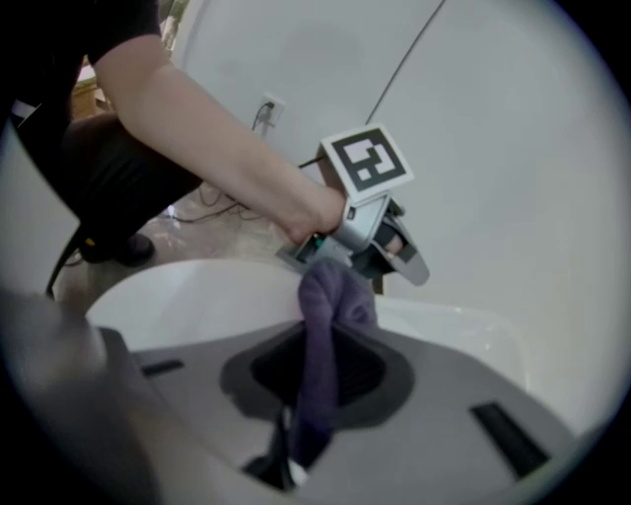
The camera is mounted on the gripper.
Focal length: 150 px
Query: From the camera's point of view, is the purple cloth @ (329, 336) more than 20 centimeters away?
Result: no
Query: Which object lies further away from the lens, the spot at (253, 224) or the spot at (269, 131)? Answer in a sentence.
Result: The spot at (253, 224) lies farther out.
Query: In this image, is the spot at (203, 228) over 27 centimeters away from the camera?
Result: yes
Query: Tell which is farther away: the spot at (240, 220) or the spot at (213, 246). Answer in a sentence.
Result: It would be the spot at (240, 220).
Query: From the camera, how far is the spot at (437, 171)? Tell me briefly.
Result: 42.7 centimeters or so.
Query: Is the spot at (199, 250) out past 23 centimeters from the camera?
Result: yes
